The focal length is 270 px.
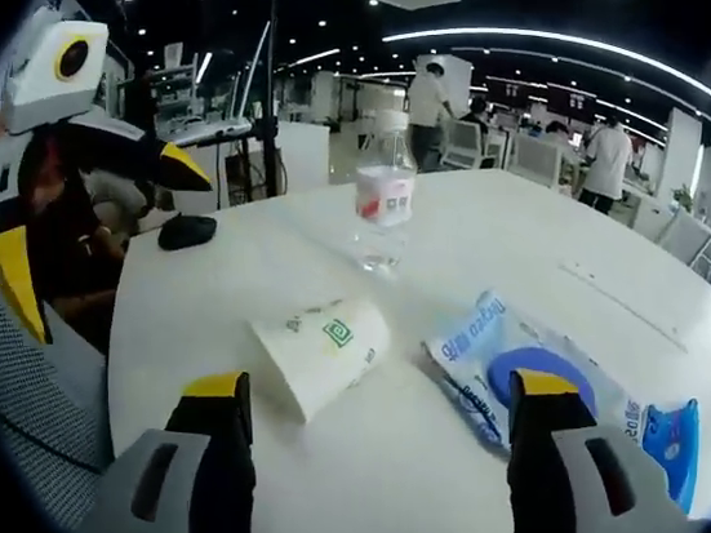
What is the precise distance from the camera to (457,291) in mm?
286

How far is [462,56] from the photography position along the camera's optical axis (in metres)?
4.023

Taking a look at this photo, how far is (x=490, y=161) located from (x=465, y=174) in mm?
2219

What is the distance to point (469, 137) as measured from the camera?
239.7cm

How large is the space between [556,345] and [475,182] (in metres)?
0.608

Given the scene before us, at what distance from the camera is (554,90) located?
1.913 metres

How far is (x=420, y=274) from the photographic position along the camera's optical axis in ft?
1.025

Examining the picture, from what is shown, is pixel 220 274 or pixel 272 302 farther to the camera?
pixel 220 274

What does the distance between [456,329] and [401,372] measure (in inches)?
2.16

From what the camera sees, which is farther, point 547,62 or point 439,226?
point 547,62

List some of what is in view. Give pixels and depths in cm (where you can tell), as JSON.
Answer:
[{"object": "small blue packet", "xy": [671, 438]}, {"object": "white paper cup", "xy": [323, 354], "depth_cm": 14.8}, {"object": "white table", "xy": [478, 251], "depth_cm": 36.4}, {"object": "black mouse", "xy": [191, 229], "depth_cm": 34.5}, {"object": "blue wipes pack", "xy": [505, 369], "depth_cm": 17.9}, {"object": "clear bottle", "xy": [383, 211]}]

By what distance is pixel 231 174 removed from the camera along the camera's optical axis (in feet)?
5.647

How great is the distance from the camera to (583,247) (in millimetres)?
396

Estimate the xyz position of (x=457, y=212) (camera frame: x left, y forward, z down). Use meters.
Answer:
(-0.194, 0.489, -0.104)

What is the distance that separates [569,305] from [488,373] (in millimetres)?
183

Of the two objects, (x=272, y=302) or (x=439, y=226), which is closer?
(x=272, y=302)

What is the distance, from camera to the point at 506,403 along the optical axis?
15.9cm

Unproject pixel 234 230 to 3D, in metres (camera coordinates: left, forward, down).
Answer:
(0.188, 0.390, -0.054)
